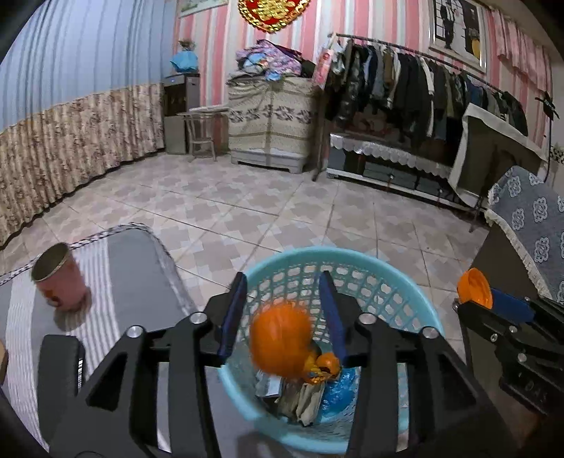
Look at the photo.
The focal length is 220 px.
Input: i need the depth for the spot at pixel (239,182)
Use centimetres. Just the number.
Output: 170.7
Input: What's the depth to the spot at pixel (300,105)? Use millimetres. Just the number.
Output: 1599
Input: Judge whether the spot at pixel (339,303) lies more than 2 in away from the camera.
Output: yes
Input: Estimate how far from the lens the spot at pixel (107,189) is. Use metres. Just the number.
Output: 1.525
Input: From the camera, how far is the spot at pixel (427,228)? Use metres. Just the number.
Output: 1.321
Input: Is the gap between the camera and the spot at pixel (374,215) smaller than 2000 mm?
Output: yes
